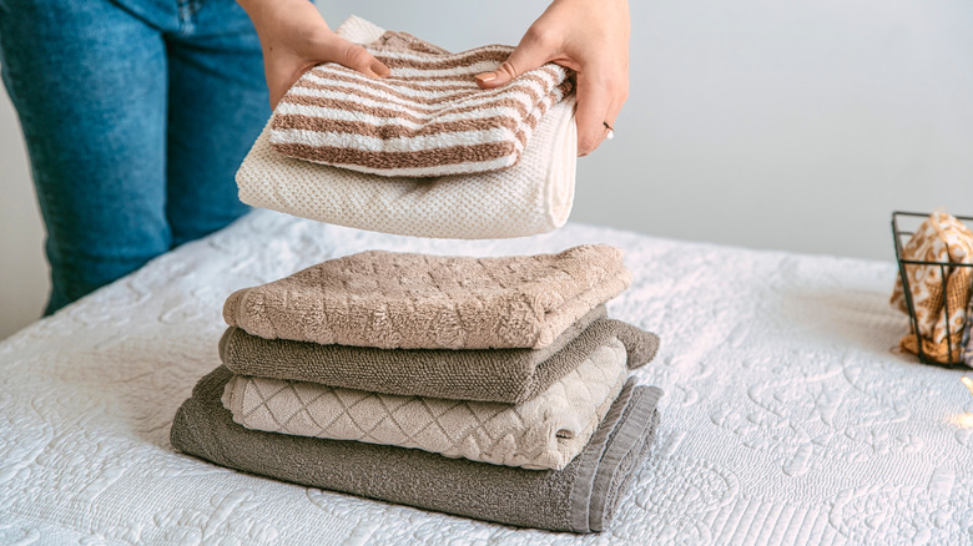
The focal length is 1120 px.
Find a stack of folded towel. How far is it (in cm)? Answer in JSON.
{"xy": [438, 384], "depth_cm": 80.8}
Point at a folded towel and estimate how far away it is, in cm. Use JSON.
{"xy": [433, 471], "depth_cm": 83.9}
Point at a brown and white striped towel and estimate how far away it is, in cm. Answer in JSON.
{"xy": [416, 111], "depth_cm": 85.0}
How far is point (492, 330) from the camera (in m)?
0.79
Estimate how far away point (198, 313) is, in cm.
119.2
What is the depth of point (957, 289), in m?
1.10
